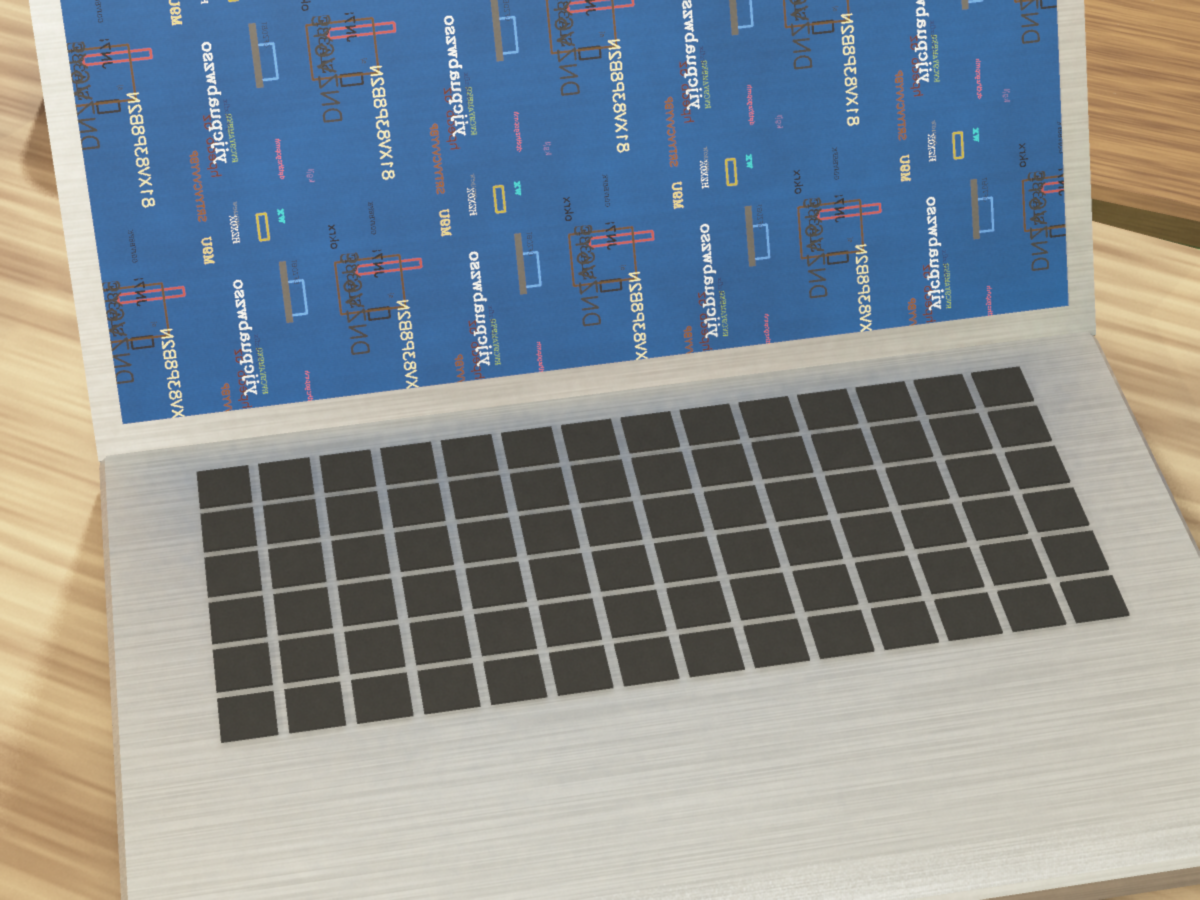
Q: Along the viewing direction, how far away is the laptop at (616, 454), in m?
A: 0.815
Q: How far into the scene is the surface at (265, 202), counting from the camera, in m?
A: 0.804
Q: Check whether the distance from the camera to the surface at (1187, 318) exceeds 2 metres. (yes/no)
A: No.
